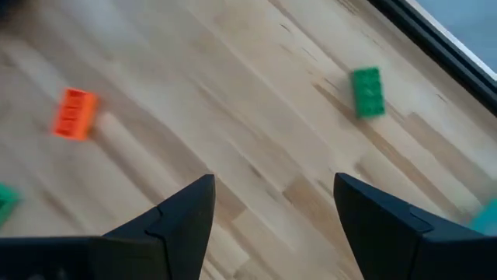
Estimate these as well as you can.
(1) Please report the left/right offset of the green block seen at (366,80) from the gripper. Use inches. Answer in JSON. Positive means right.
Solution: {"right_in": 5.3}
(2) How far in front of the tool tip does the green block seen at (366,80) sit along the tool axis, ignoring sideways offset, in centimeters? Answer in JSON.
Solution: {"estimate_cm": 23.3}
